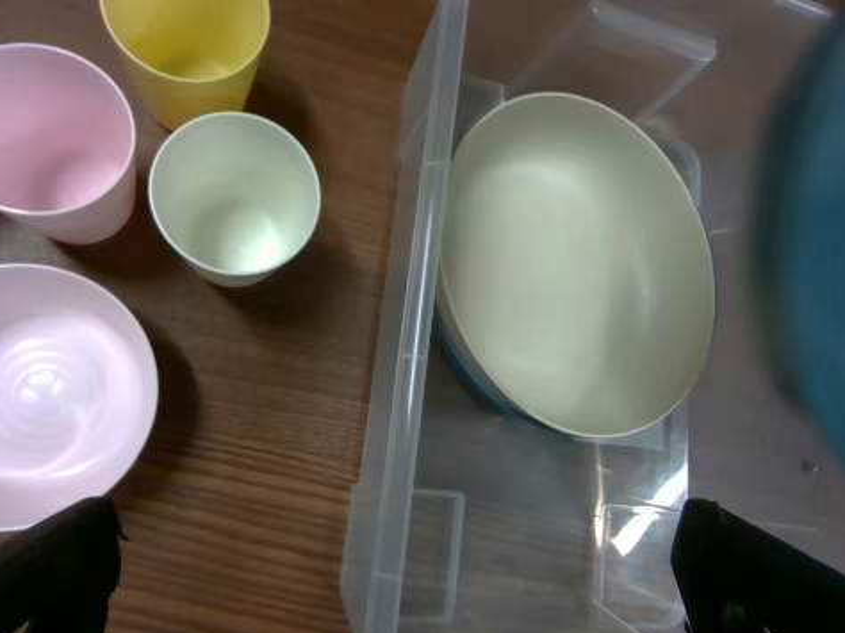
**Question:** Teleop check — nudging the hand 400 millimeters forward, would it still be short of the round pink bowl seen at (4, 402)?
A. Yes
B. No
**Answer:** B

**Question:** Teleop check — nudging the hand 100 millimeters forward, would it still be short of the container seen at (512, 519)?
A. No
B. Yes
**Answer:** B

**Question:** Horizontally speaking, is the round pink bowl seen at (4, 402) right of the tool tip?
A. Yes
B. No
**Answer:** B

**Question:** How far do I need to slide sideways to line up with the container seen at (512, 519)?
A. left 70 millimeters
B. right 70 millimeters
**Answer:** B

